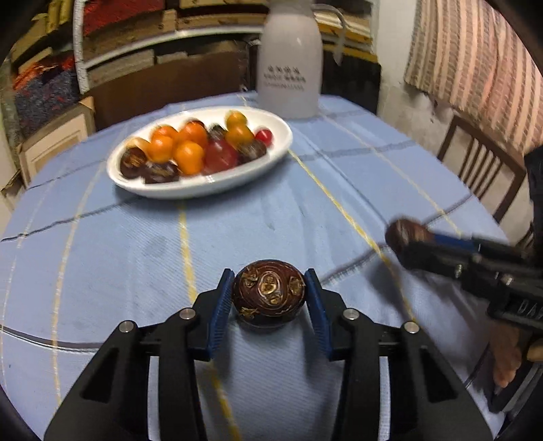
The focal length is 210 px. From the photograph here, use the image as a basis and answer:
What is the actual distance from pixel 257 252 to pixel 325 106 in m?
0.481

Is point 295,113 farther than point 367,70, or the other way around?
point 367,70

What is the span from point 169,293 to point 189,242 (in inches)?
1.96

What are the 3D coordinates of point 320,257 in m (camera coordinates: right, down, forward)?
(0.043, 0.028, 0.167)

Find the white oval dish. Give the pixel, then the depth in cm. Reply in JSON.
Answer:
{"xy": [199, 185], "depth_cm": 17.6}

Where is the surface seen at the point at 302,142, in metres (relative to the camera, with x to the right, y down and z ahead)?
(0.054, -0.129, 0.314)

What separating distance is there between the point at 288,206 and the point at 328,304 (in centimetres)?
13.3

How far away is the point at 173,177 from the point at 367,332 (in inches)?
8.39

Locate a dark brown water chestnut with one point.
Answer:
(269, 293)

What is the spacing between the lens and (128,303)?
12.9cm

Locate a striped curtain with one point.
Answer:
[475,51]

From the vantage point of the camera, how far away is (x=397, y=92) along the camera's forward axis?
1.087m

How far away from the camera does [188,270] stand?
6.09 inches

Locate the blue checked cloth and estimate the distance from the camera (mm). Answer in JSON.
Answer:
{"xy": [136, 258], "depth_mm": 158}

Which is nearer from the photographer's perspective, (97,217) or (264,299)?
(264,299)

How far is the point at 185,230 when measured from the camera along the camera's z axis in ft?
0.600

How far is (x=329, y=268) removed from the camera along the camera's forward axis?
0.524 feet

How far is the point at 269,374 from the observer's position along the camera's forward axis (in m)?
0.105

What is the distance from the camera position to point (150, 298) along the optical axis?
135 mm

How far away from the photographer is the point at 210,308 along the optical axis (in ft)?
0.274

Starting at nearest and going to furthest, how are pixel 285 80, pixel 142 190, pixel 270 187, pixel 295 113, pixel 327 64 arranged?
pixel 142 190 → pixel 270 187 → pixel 285 80 → pixel 295 113 → pixel 327 64
